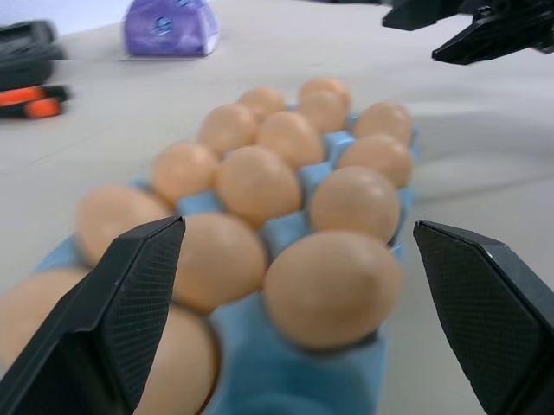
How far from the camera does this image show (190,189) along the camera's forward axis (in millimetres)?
185

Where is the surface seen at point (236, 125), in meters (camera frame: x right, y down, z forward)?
(-0.026, -0.053, 0.219)

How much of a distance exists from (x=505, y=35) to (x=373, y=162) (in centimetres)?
13.9

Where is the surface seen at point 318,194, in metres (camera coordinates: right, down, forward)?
(0.020, -0.007, 0.165)

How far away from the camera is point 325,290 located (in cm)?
11.0

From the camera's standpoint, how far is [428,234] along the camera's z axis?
98 mm

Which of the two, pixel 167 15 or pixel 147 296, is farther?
pixel 167 15

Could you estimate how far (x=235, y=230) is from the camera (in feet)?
0.47

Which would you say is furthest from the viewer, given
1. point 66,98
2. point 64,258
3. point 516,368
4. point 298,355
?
point 66,98

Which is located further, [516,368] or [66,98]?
[66,98]

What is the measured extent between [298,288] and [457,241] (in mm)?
52

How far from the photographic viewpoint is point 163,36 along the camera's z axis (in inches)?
18.91

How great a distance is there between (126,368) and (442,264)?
0.08 metres

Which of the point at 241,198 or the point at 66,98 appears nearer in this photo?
the point at 241,198

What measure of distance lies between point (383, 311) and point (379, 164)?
0.10 meters

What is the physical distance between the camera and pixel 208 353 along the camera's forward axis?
0.372 feet

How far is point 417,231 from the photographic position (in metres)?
0.10

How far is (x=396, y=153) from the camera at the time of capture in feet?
0.62

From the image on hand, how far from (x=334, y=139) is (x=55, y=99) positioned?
300mm

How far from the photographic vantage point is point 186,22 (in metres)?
0.47

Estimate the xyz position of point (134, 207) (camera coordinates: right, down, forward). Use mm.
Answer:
(-68, -1, 161)

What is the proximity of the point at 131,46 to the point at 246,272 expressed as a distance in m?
0.49

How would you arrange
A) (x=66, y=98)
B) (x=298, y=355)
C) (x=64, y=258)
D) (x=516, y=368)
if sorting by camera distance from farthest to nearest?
(x=66, y=98)
(x=64, y=258)
(x=298, y=355)
(x=516, y=368)
